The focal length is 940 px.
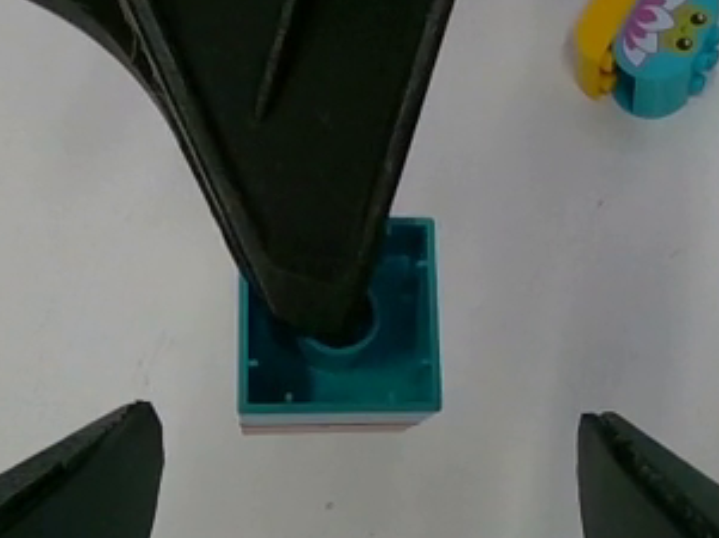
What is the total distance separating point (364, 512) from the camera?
0.40 m

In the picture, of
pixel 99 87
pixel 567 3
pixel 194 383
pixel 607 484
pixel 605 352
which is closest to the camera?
pixel 607 484

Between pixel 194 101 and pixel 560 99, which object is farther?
pixel 560 99

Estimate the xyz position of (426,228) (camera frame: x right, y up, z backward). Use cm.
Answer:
(1.1, 0.7, -15.3)

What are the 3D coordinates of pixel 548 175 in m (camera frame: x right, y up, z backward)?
(0.090, 0.044, -0.444)

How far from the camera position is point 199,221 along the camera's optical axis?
477 millimetres

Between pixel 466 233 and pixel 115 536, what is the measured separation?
1.069ft

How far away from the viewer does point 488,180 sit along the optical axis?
1.477 feet

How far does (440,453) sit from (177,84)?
0.931ft

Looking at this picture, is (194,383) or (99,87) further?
(99,87)

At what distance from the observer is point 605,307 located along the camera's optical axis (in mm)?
411

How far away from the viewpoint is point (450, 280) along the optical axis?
432 mm

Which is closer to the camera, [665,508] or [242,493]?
[665,508]

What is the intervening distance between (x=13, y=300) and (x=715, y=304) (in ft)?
1.12

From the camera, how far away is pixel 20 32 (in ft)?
1.83

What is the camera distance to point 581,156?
445 mm

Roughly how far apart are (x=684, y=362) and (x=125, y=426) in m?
0.31

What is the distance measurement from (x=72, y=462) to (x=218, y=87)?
0.199ft

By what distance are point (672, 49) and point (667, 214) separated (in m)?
0.07

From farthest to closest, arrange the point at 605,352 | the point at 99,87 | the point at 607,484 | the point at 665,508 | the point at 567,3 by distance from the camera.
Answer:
the point at 99,87, the point at 567,3, the point at 605,352, the point at 607,484, the point at 665,508

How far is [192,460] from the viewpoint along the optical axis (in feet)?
1.39

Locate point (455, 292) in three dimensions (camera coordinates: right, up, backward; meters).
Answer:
(0.044, -0.011, -0.430)

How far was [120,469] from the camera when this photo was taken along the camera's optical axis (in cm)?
13.2
